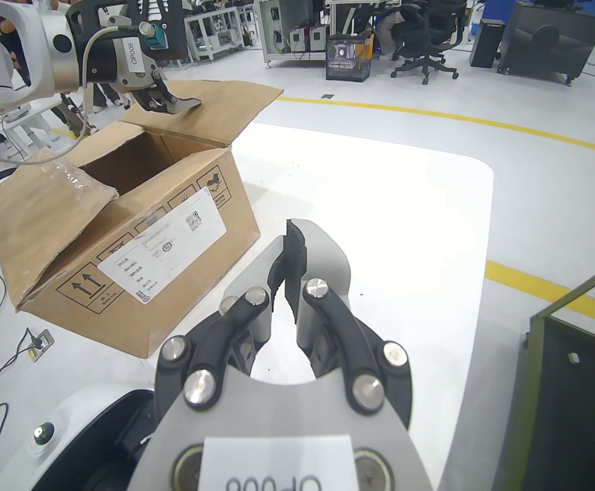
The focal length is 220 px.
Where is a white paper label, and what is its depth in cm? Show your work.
Location: (163, 242)
Opposite edges: (120, 285), (218, 213)
Apparent size = √((218 - 120)² + (285 - 213)²) = 122 px
True size ≈ 12.6 cm
Depth = focal length × true size / apparent size = 220 × 12.6 / 122 = 22.7 cm
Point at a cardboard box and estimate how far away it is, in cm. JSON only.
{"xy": [125, 325], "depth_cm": 23.6}
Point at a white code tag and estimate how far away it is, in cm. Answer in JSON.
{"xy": [132, 53], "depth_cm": 23.0}
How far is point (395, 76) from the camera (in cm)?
238.7
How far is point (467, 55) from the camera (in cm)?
268.9
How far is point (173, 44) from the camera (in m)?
0.19
